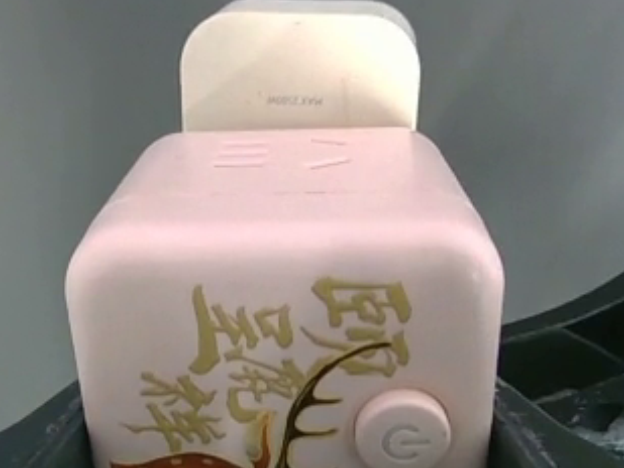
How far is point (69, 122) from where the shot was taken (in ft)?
0.84

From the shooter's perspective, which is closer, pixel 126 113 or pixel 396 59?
pixel 396 59

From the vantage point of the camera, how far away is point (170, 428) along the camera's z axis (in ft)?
0.35

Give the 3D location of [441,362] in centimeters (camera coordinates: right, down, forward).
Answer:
(1.7, 1.7, 10.7)

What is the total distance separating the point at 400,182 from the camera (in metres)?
0.12

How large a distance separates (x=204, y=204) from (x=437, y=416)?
4.3 centimetres

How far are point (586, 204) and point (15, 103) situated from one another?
211mm

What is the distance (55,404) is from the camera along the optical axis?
11.7 centimetres

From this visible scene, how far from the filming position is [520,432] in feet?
0.35

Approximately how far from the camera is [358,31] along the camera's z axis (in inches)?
6.55

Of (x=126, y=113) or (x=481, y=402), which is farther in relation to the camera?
(x=126, y=113)

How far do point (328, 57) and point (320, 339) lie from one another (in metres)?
0.08

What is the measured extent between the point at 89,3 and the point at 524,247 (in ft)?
0.59

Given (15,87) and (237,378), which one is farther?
(15,87)

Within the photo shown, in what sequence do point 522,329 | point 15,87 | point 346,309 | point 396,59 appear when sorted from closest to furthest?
point 346,309 → point 396,59 → point 522,329 → point 15,87

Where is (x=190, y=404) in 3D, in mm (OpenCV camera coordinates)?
(-17, 23, 106)

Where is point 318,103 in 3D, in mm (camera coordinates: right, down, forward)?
(1, -28, 170)

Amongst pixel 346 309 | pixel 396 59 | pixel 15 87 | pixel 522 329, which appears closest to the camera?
pixel 346 309

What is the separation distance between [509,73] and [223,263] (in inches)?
8.58

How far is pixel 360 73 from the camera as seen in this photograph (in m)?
0.17

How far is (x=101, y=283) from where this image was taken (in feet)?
0.33

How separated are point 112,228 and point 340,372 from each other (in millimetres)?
36

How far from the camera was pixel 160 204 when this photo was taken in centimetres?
10.9
